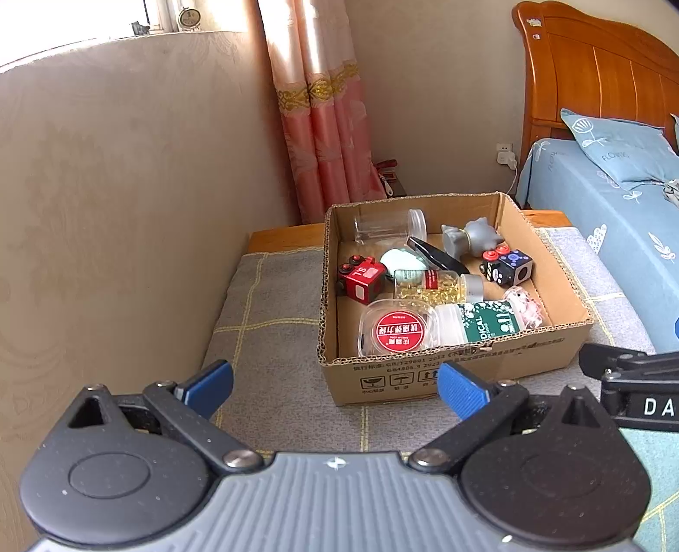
[request] For this photo, is the grey-cushioned tabletop at <270, 308> or the surface at <93, 113> closer to the camera?
[reply] It looks like the surface at <93, 113> is nearer.
[request] Which one is more in the foreground, the surface at <129, 515> or the cardboard box at <400, 370>?
[reply] the surface at <129, 515>
[request] Looking at this photo, is the surface at <225, 223> or the surface at <366, 399> farther from where the picture was taken?
[reply] The surface at <225, 223>, by depth.
[request] Which is at a greater distance from the camera, the surface at <572, 380> or the surface at <606, 317>?
[reply] Probably the surface at <606, 317>.
[request] the camera and the surface at <424, 175> more than 84 inches apart? Return a boolean.
[reply] false
[request] what is distance between the cardboard box at <400, 370> and the grey-cushioned tabletop at <270, 308>
[reply] 8 inches
